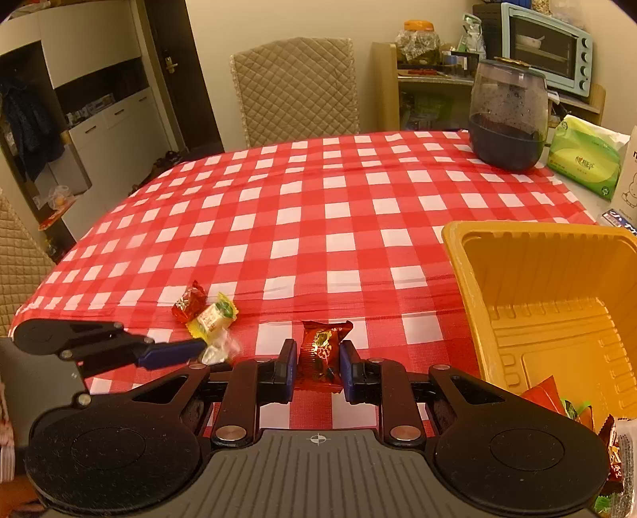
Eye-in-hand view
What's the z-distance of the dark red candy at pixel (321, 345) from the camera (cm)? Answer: 13.8 cm.
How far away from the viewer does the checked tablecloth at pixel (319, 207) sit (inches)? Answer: 13.1 in.
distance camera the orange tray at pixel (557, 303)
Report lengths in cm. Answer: 19.6 cm.
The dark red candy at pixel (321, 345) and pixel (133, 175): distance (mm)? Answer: 2709 mm.
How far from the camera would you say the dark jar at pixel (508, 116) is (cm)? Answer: 30.1 cm.
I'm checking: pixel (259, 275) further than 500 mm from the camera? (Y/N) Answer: N.
